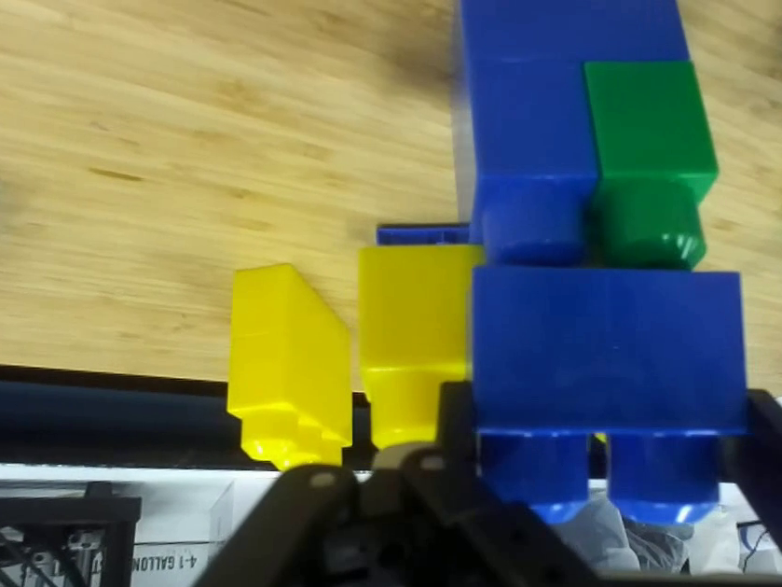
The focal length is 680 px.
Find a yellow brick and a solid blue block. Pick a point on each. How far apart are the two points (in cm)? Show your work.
Yellow brick: at (289, 334), depth ≈ 34.2 cm
Solid blue block: at (662, 479), depth ≈ 15.2 cm
Gap in the image plane ≈ 14.1 cm
Depth gap = 34.2 − 15.2 = 19.0 cm
Distance = √(gap in the image plane² + depth gap²) = √(14.1² + 19.0²) = 23.7 cm
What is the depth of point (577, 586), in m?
0.084
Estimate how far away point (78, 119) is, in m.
0.245
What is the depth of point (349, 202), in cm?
30.6
